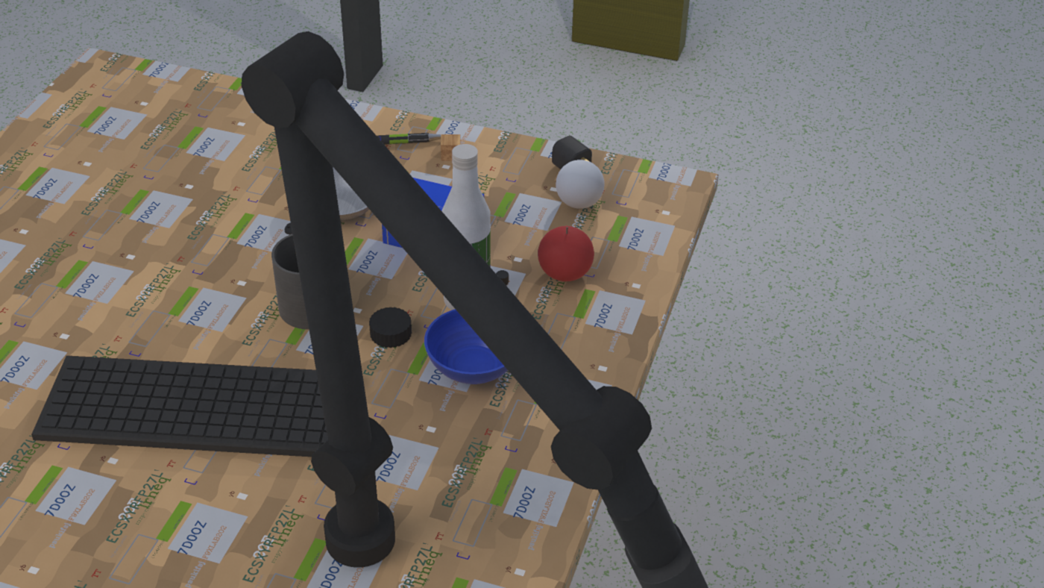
### Would you say the spot at pixel <183, 427> lies more than 3 meters from where the camera is? (yes/no)
No

### What's farther from the viewpoint: the cap located at <390, 327> or the marker located at <409, 138>?
The marker

### Compute the norm of the vector from the keyboard located at <184, 407> to the cube located at <448, 145>. No need to be exact.
0.6 meters

### In this picture, how far from the camera is the cube located at <448, 145>? No need to be exact.
2.0 meters

### i need the depth for the keyboard located at <184, 407>
No need to be exact.
1.7 meters

### Say the depth of the spot at pixel <599, 142>. No need to be exact.
3.2 meters

